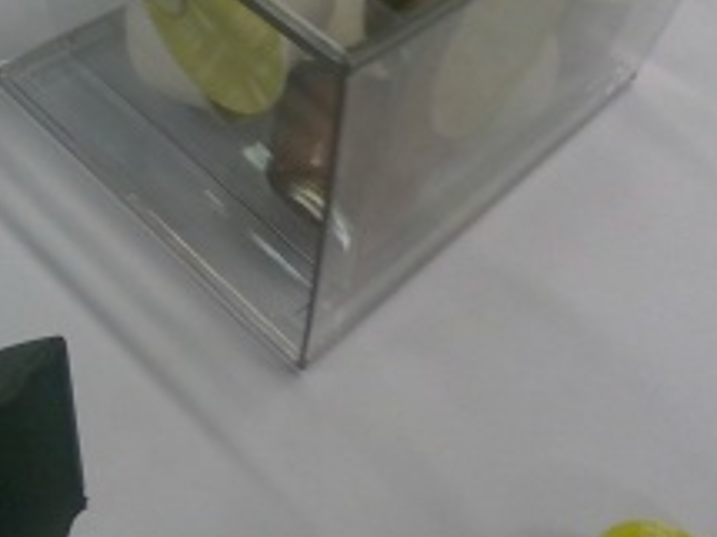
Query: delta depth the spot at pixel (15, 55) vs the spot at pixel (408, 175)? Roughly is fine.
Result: 8 cm
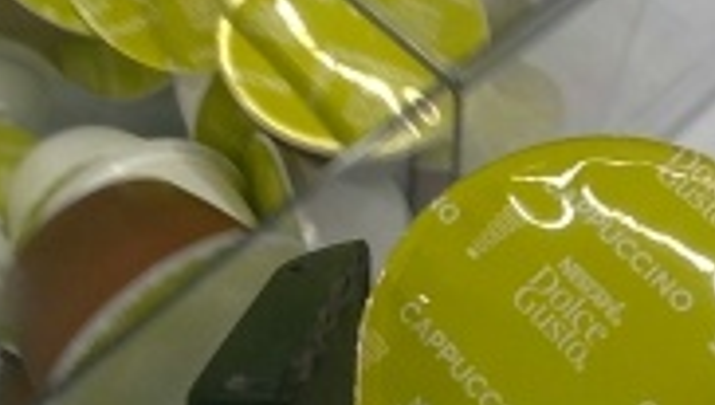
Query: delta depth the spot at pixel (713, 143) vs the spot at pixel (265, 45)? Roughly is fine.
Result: 8 cm
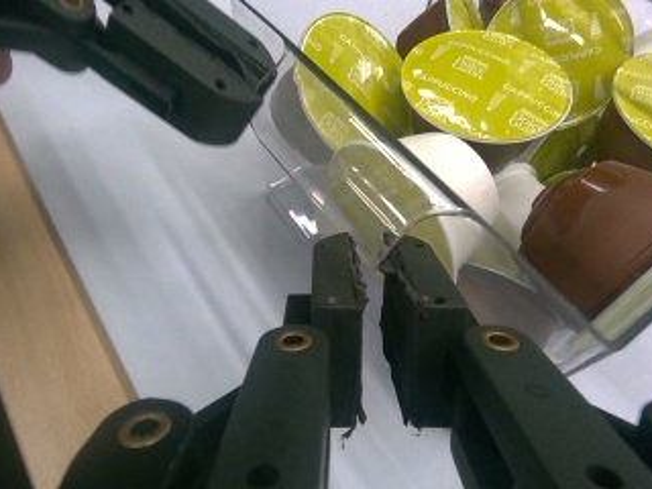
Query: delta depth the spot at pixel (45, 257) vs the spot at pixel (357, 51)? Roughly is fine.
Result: 6 cm
